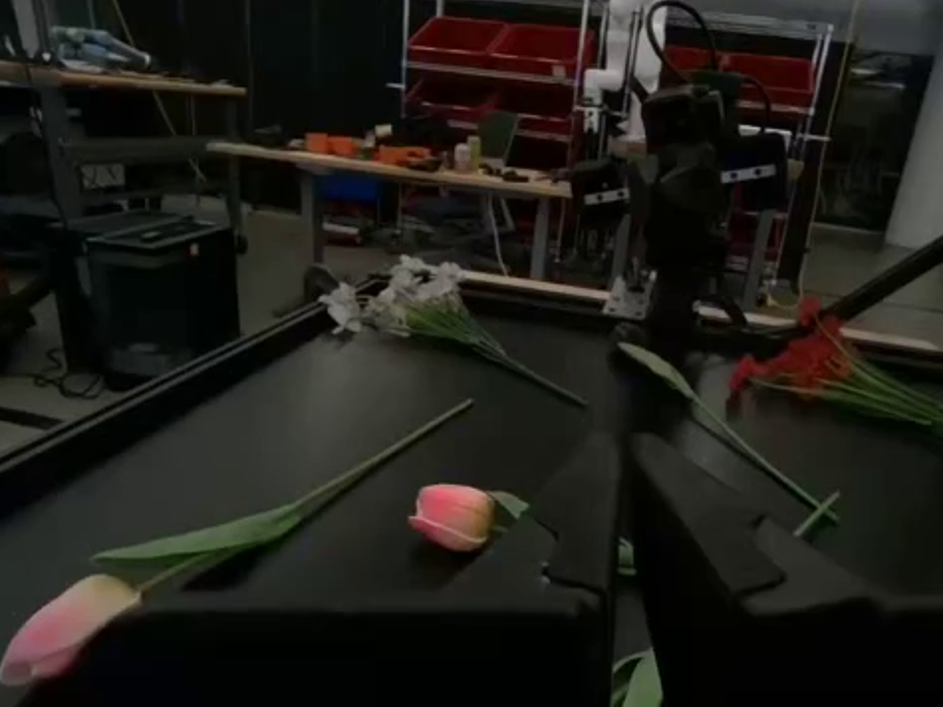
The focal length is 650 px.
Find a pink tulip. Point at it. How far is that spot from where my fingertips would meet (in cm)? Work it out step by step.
Where the fingertips would meet: at (629, 467), depth ≈ 11.0 cm
Pink tulip: at (453, 517), depth ≈ 35.2 cm
Ahead = object depth − fingertip depth = 35.2 − 11.0 = 24.2 cm
Right of the fingertips ≈ -7.4 cm
Down from the fingertips ≈ 7.0 cm
Distance = √(ahead² + right² + down²) = √(24.2² + (-7.4)² + 7.0²) = 26.3 cm
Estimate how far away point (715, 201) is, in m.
0.546
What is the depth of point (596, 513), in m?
0.076
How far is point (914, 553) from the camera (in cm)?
40.5
